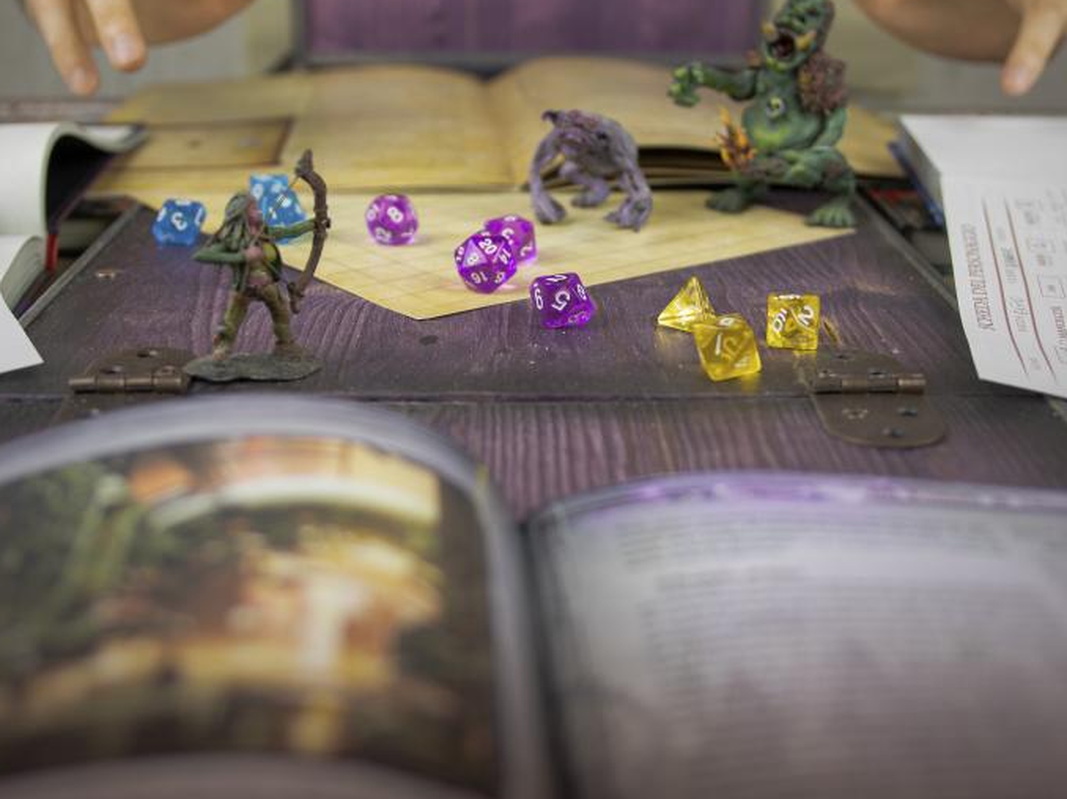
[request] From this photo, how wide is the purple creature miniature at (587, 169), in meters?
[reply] 0.044 m.
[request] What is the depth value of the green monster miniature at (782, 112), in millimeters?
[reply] 647 mm.
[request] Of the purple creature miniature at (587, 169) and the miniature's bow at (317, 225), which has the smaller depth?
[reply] The miniature's bow.
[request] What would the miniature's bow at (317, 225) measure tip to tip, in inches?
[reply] 1.8 in.
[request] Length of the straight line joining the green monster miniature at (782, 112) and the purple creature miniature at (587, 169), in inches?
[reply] 2.8 in.
